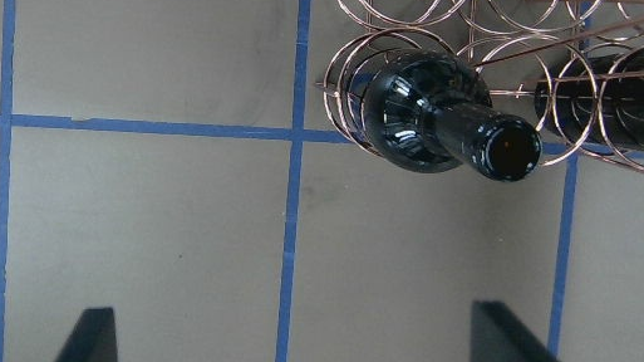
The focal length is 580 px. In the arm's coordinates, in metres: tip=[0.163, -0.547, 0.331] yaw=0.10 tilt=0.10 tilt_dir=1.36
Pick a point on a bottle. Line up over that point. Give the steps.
Bottle: pixel (423, 104)
Spot straight below the gripper: (252, 168)
Error right in the picture ≈ 0.086 m
Error up in the picture ≈ 0.054 m
Picture right, in the arm's axes = (cos(yaw), sin(yaw)) = (cos(0.10), sin(0.10)) = (0.995, 0.100)
Picture up, in the arm's axes = (-sin(yaw), cos(yaw)) = (-0.100, 0.995)
Move = error right · picture right + error up · picture up = 0.086 · (0.995, 0.100) + 0.054 · (-0.100, 0.995) = (0.080, 0.062) m
New position = tip + move = (0.163, -0.547) + (0.080, 0.062) = (0.243, -0.485) m
Distance to move = √(0.080² + 0.062²) = 0.101 m
Already lined up (within 0.02 m)? 0.101 ≥ 0.02, so no
